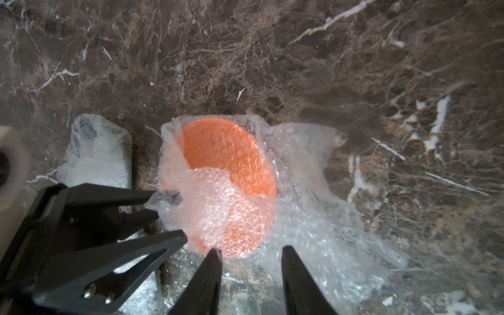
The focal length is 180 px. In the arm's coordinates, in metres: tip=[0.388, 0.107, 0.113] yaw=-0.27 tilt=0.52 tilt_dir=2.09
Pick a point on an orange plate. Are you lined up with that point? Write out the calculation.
Orange plate: pixel (219, 145)
Where the gripper would land: (288, 197)
Error right in the picture ≈ -0.070 m
Error up in the picture ≈ 0.051 m
Picture right, in the arm's axes = (cos(yaw), sin(yaw)) = (cos(-0.27), sin(-0.27)) = (0.964, -0.267)
Picture up, in the arm's axes = (-sin(yaw), cos(yaw)) = (0.267, 0.964)
Move = error right · picture right + error up · picture up = -0.070 · (0.964, -0.267) + 0.051 · (0.267, 0.964) = (-0.054, 0.068) m
Goal = tip + move = (0.388, 0.107) + (-0.054, 0.068) = (0.334, 0.175) m
Distance to move = √((-0.054)² + 0.068²) = 0.087 m
Lined up (within 0.02 m)? 0.087 ≥ 0.02, so no
